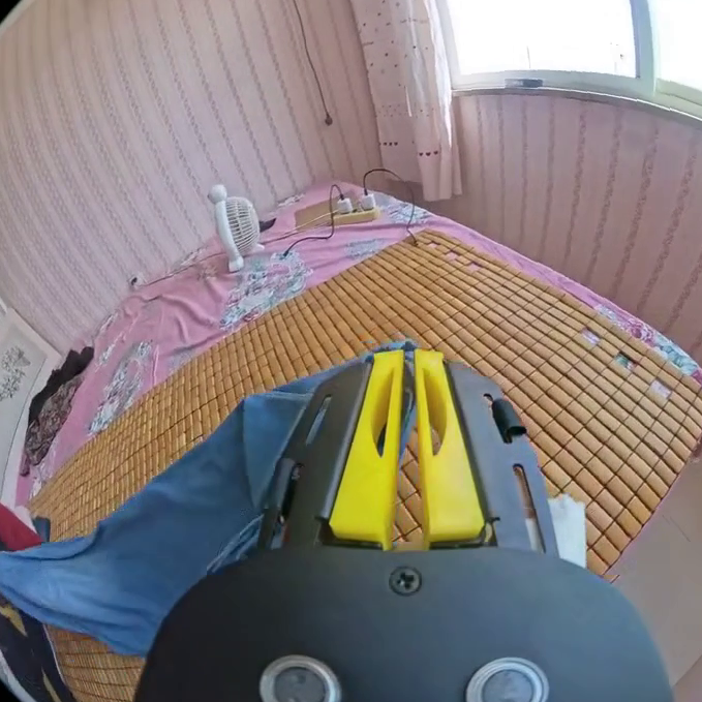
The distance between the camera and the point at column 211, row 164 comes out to 1418 millimeters.
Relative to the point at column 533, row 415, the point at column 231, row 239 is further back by 652 millimeters.
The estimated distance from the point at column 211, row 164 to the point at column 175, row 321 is 1037 millimeters.
